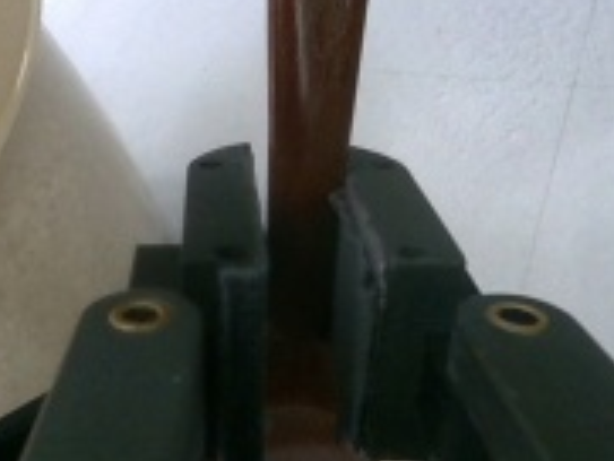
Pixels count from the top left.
What depth does the camera see the brown wooden spoon at x=310, y=127 at? -> Roughly 3.7 inches.
How much farther away does pixel x=476, y=215 sit than pixel x=558, y=361? -> 7.3 inches behind.
What distance is there between the brown wooden spoon at x=310, y=127 and pixel x=422, y=140? -> Looks like 7.6 inches.
Which is the far one, pixel x=422, y=140 or pixel x=463, y=361? -> Pixel x=422, y=140 is further.
Of pixel x=476, y=62 and pixel x=388, y=391, which is a longer way from the camera? -> Pixel x=476, y=62 is farther.
Depth estimate for pixel x=483, y=113, please. -> 11.1 inches.
